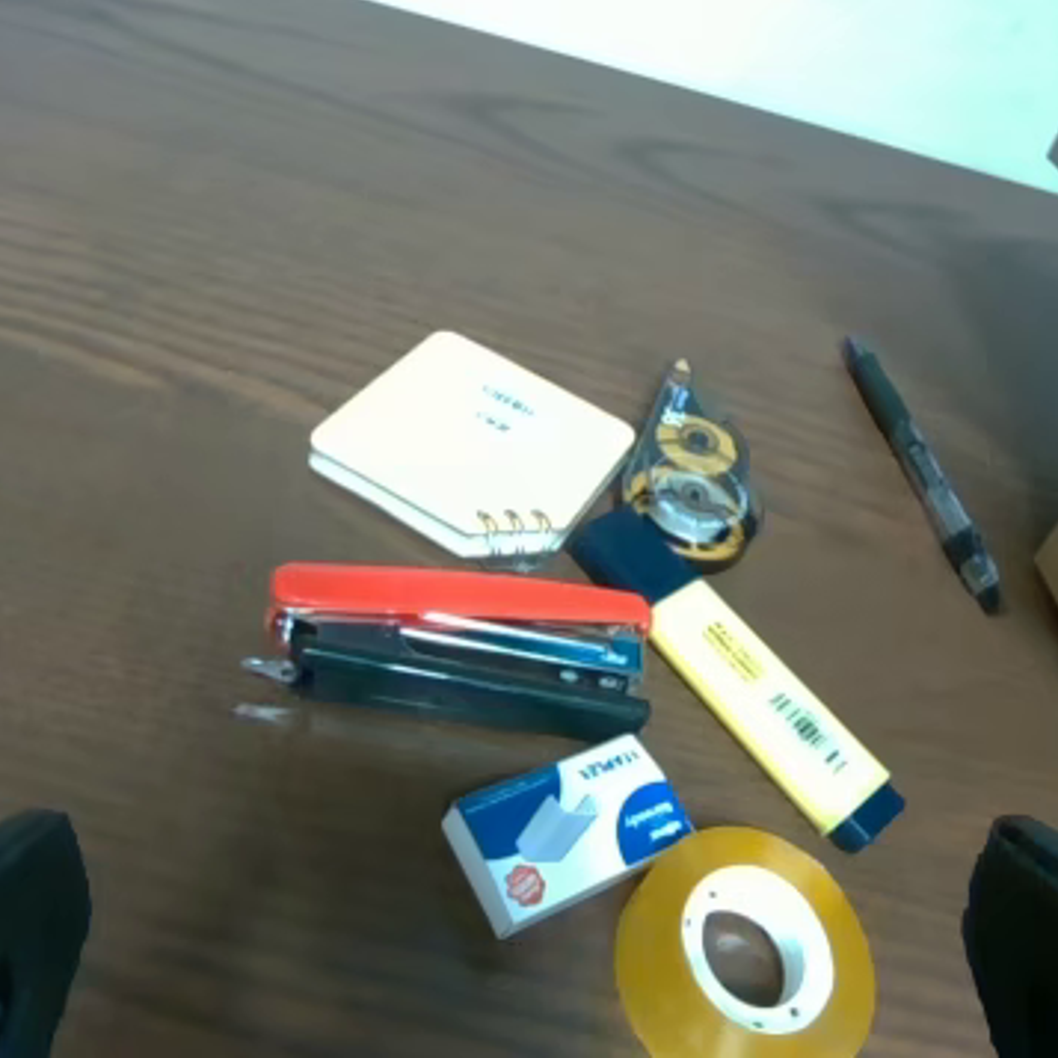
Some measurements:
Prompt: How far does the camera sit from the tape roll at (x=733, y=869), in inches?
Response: 8.7 in

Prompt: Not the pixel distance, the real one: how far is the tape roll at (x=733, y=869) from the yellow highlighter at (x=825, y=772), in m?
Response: 0.045 m

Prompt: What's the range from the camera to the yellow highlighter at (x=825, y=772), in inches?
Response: 9.8 in

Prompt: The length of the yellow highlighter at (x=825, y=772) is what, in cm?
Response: 11.5 cm

